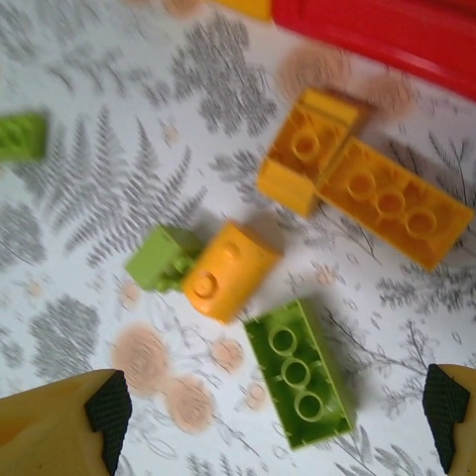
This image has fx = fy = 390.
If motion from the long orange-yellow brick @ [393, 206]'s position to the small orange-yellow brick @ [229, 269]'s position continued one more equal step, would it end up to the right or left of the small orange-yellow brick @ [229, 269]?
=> left
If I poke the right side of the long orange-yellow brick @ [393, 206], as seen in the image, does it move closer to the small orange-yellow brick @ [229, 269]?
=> yes
